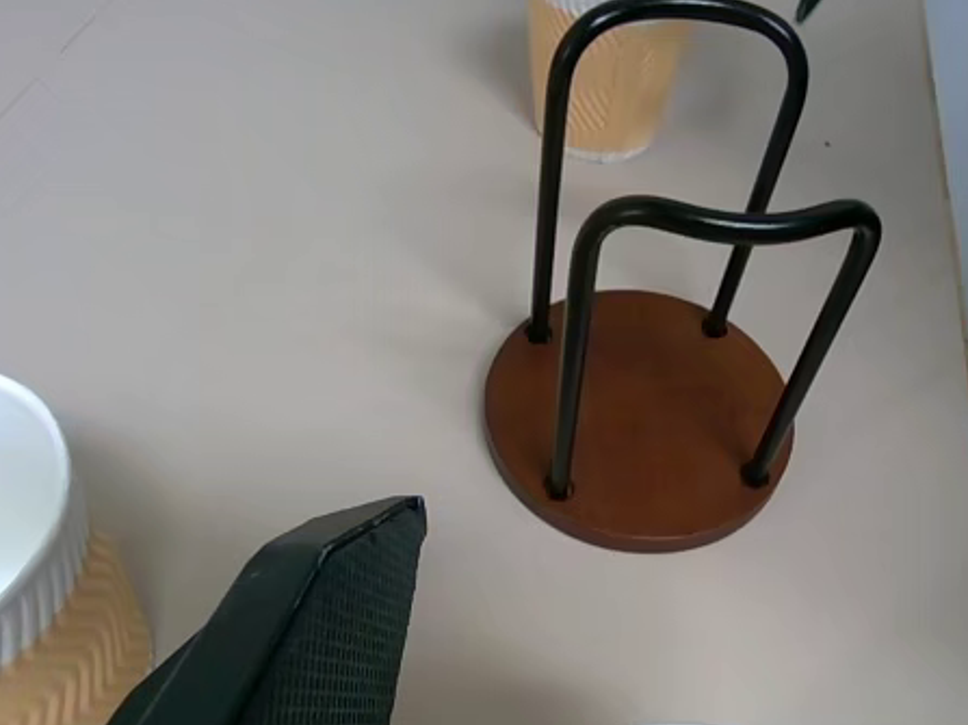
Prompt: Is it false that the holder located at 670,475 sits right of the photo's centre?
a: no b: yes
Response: a

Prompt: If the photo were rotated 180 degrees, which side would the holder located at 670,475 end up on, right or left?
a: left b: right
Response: a

